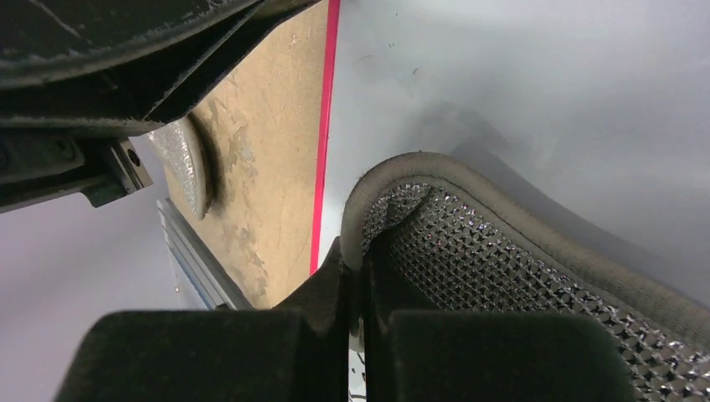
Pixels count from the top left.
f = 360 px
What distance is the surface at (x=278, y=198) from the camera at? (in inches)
8.7 in.
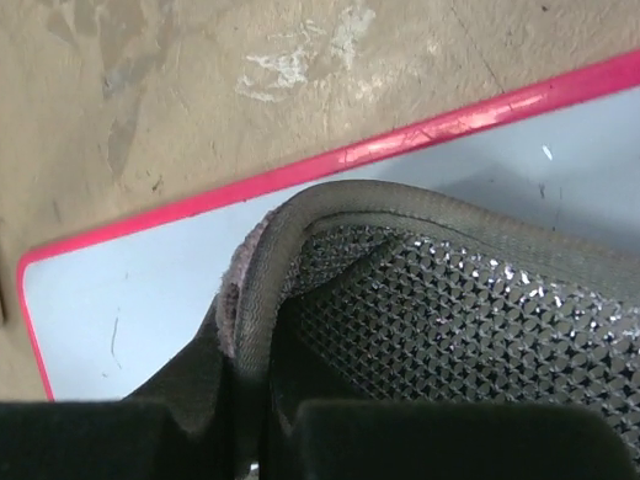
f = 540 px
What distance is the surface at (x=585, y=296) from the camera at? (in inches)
3.8 in.
